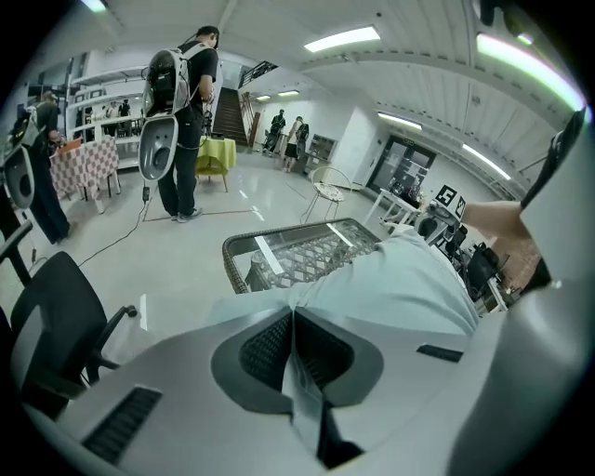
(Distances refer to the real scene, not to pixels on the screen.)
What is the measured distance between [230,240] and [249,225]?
120.4cm

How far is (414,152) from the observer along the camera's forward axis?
11.948 feet

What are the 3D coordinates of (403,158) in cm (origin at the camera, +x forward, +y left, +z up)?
(399.1, -408.5, 296.8)

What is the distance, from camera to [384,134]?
3821mm

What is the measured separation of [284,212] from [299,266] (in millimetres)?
1632

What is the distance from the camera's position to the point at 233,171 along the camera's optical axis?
8.757 ft

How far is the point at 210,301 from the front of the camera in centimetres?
76.7

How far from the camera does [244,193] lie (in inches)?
78.58

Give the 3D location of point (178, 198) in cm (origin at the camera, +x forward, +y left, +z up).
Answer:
(104.8, 105.2, 36.6)

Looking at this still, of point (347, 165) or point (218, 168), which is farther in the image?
point (347, 165)

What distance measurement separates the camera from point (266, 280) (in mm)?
277

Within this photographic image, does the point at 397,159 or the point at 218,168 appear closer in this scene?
the point at 218,168

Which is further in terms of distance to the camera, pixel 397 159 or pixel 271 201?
pixel 397 159

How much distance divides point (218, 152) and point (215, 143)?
103mm

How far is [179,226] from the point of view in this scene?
3.679 feet

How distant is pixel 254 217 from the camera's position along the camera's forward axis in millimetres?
1606

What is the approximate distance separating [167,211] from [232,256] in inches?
54.77

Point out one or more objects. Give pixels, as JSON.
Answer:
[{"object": "pillowcase", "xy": [408, 288]}]
